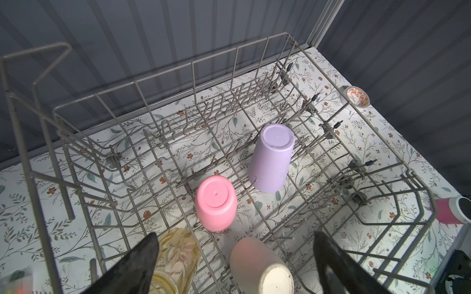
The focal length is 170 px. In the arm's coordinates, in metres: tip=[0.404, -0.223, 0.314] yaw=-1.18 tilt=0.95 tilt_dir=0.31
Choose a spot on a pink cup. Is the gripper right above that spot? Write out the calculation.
Pink cup: pixel (216, 197)
Going straight down, the gripper lands at: (217, 239)
Error right in the image ≈ -0.009 m
Error up in the image ≈ 0.054 m
Image right, in the arm's axes = (cos(yaw), sin(yaw)) = (cos(-1.18), sin(-1.18)) = (0.381, -0.925)
Image up, in the arm's axes = (-sin(yaw), cos(yaw)) = (0.925, 0.381)
Move = error right · image right + error up · image up = -0.009 · (0.381, -0.925) + 0.054 · (0.925, 0.381) = (0.047, 0.029) m
New position = tip + move = (0.404, -0.223) + (0.047, 0.029) = (0.451, -0.194) m
Distance to move = √(0.047² + 0.029²) = 0.055 m
Lined up (within 0.02 m)? 0.055 ≥ 0.02, so no
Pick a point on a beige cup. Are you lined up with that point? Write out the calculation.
Beige cup: pixel (260, 273)
Going straight down, the gripper lands at: (217, 239)
Error right in the image ≈ 0.054 m
Error up in the image ≈ -0.037 m
Image right, in the arm's axes = (cos(yaw), sin(yaw)) = (cos(-1.18), sin(-1.18)) = (0.381, -0.925)
Image up, in the arm's axes = (-sin(yaw), cos(yaw)) = (0.925, 0.381)
Move = error right · image right + error up · image up = 0.054 · (0.381, -0.925) + (-0.037) · (0.925, 0.381) = (-0.014, -0.064) m
New position = tip + move = (0.404, -0.223) + (-0.014, -0.064) = (0.390, -0.287) m
Distance to move = √((-0.014)² + (-0.064)²) = 0.066 m
Lined up (within 0.02 m)? 0.066 ≥ 0.02, so no
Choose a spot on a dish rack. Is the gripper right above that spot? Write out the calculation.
Dish rack: pixel (125, 193)
Going straight down, the gripper lands at: (217, 239)
Error right in the image ≈ -0.209 m
Error up in the image ≈ 0.086 m
Image right, in the arm's axes = (cos(yaw), sin(yaw)) = (cos(-1.18), sin(-1.18)) = (0.381, -0.925)
Image up, in the arm's axes = (-sin(yaw), cos(yaw)) = (0.925, 0.381)
Move = error right · image right + error up · image up = -0.209 · (0.381, -0.925) + 0.086 · (0.925, 0.381) = (0.000, 0.226) m
New position = tip + move = (0.404, -0.223) + (0.000, 0.226) = (0.404, 0.003) m
Distance to move = √(0.000² + 0.226²) = 0.226 m
Lined up (within 0.02 m)? 0.226 ≥ 0.02, so no
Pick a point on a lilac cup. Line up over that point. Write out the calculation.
Lilac cup: pixel (270, 161)
Going straight down, the gripper lands at: (217, 239)
Error right in the image ≈ 0.082 m
Error up in the image ≈ 0.113 m
Image right, in the arm's axes = (cos(yaw), sin(yaw)) = (cos(-1.18), sin(-1.18)) = (0.381, -0.925)
Image up, in the arm's axes = (-sin(yaw), cos(yaw)) = (0.925, 0.381)
Move = error right · image right + error up · image up = 0.082 · (0.381, -0.925) + 0.113 · (0.925, 0.381) = (0.136, -0.033) m
New position = tip + move = (0.404, -0.223) + (0.136, -0.033) = (0.540, -0.256) m
Distance to move = √(0.136² + (-0.033)²) = 0.140 m
Already lined up (within 0.02 m)? 0.140 ≥ 0.02, so no
